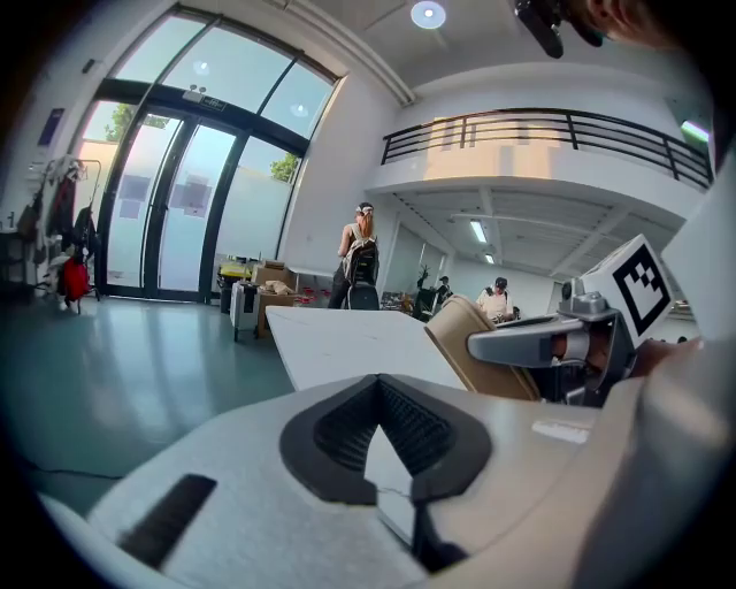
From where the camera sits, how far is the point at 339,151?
92.65 inches

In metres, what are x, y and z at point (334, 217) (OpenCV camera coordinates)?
(-0.611, -1.203, 2.643)

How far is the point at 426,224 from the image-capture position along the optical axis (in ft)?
14.231

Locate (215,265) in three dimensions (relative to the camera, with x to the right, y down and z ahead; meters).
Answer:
(-2.065, -0.361, 1.829)

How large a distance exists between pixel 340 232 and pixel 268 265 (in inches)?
52.16

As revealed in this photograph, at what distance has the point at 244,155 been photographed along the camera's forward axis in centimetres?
167.0

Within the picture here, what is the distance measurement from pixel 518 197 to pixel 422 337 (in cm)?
293.7

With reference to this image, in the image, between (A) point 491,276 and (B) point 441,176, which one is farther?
(A) point 491,276

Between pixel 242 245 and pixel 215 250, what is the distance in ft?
1.183

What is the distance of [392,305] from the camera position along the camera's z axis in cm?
406.0

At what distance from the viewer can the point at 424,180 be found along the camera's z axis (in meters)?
2.086

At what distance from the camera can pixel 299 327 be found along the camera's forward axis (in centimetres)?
45.4

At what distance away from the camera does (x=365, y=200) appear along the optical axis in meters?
2.959

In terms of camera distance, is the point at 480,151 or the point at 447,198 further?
the point at 447,198

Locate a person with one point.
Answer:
(347,239)

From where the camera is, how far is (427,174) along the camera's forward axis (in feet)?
6.750

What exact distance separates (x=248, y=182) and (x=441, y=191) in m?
2.998

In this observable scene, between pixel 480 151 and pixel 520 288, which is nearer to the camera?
pixel 480 151
